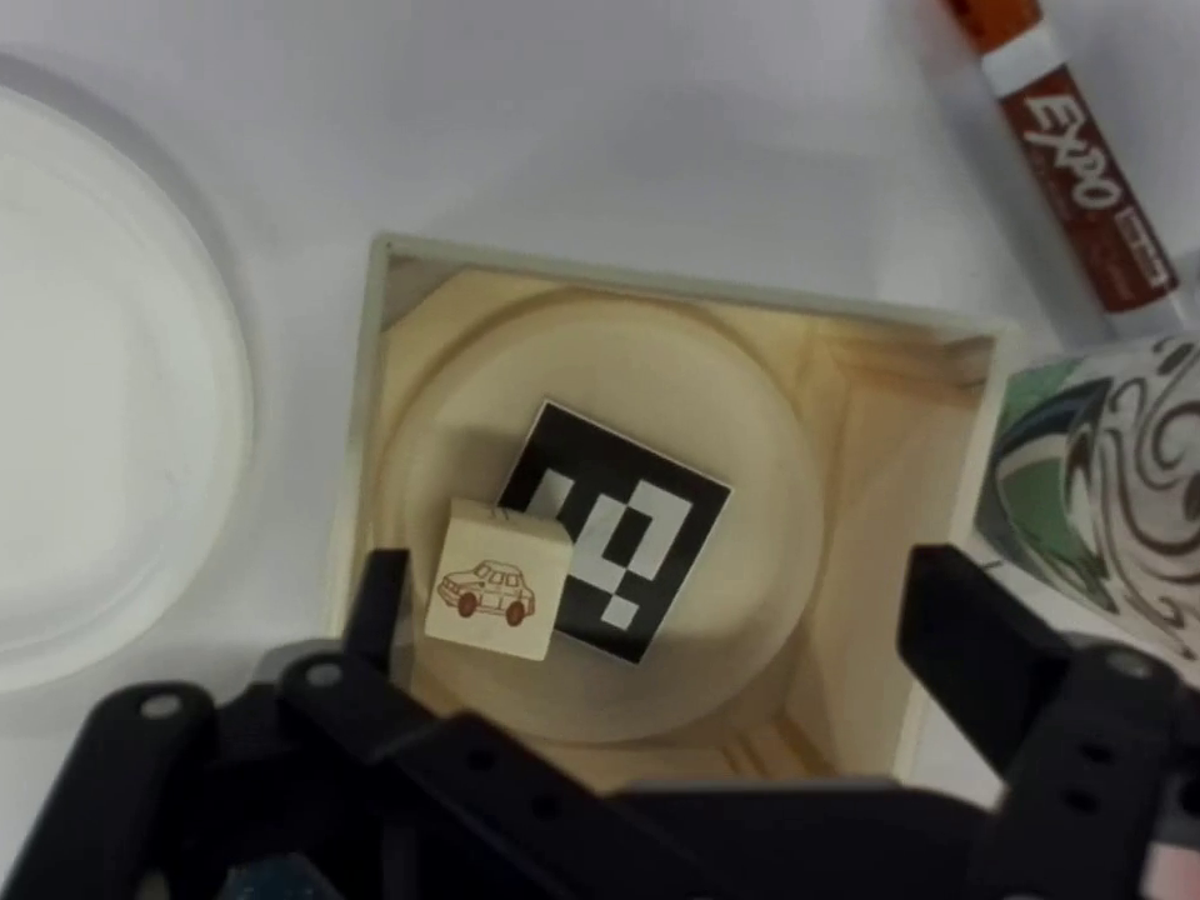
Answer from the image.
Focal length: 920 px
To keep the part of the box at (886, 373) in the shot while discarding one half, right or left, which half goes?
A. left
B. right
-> A
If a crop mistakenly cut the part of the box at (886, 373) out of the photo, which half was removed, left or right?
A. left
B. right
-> B
